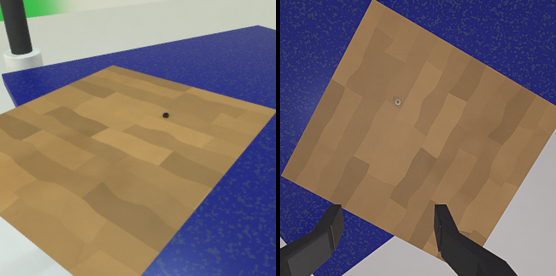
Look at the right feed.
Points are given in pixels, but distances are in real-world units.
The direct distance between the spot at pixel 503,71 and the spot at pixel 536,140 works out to fifteen centimetres.
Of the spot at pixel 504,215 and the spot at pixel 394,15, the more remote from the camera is the spot at pixel 504,215.
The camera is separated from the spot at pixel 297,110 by thirty-seven centimetres.
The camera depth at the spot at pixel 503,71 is forty-one centimetres.
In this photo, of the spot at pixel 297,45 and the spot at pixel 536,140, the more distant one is the spot at pixel 536,140.
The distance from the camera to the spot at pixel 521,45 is forty-one centimetres.
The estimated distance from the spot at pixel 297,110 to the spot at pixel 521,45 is forty-five centimetres.
